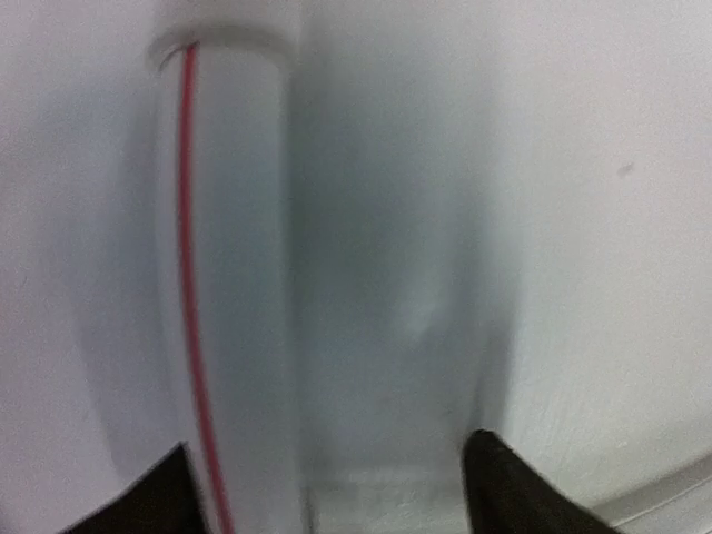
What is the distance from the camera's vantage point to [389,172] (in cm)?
9.0

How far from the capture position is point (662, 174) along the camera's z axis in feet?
0.302

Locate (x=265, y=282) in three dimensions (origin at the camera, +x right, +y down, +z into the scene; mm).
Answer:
(-19, 5, 88)

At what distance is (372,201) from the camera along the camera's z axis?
0.090 meters

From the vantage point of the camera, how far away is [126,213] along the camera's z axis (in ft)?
0.291

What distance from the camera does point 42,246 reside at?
0.291ft

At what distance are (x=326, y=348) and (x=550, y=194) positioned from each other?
72 millimetres

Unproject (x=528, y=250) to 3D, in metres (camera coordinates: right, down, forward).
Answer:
(0.049, -0.002, 0.093)

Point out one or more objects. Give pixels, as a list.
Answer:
- white pipe (235, 279)

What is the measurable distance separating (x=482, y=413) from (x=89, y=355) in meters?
0.116

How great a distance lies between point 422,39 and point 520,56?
0.094 ft

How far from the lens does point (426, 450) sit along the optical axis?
0.321 ft

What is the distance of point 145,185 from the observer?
8.8 centimetres

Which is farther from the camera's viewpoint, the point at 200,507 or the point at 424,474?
the point at 424,474

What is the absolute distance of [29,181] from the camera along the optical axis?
0.086 meters

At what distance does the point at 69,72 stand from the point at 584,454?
20.7 centimetres
